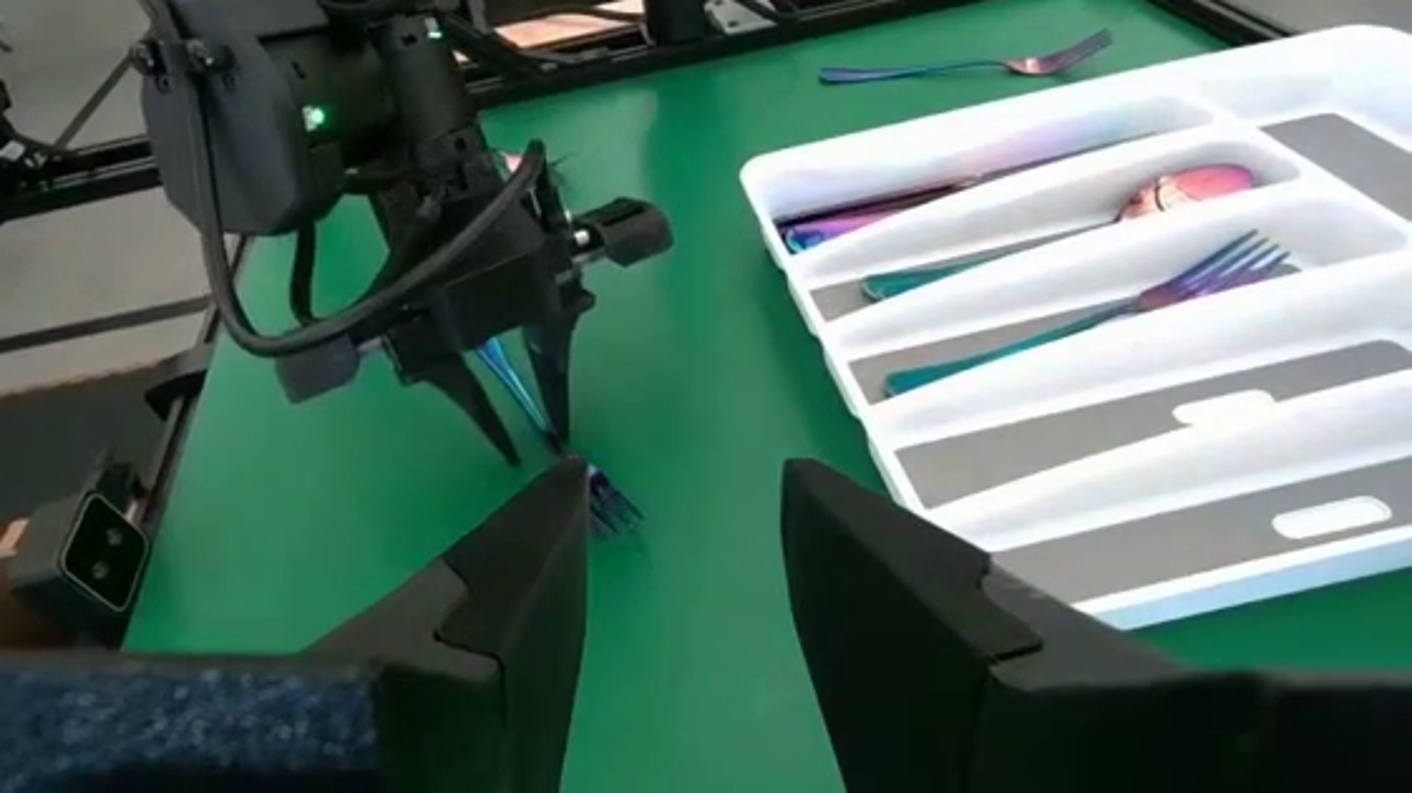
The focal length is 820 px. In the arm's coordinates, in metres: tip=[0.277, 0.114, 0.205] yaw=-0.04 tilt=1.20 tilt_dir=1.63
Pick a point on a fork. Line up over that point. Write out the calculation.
Fork: at (1252, 260)
Going straight down, the gripper lands: below the picture
Offset right in the picture ≈ 0.258 m
Offset up in the picture ≈ 0.254 m
Picture right, in the arm's axes = (cos(yaw), sin(yaw)) = (cos(-0.04), sin(-0.04)) = (0.999, -0.040)
Picture up, in the arm's axes = (-sin(yaw), cos(yaw)) = (0.040, 0.999)
Move = offset right × picture right + offset up × picture up = 0.258 × (0.999, -0.040) + 0.254 × (0.040, 0.999) = (0.268, 0.243) m
Target = tip + move = (0.277, 0.114) + (0.268, 0.243) = (0.545, 0.357) m
Length of the move = √(0.268² + 0.243²) = 0.362 m
Already lined up (within 0.02 m)? 0.362 ≥ 0.02, so no
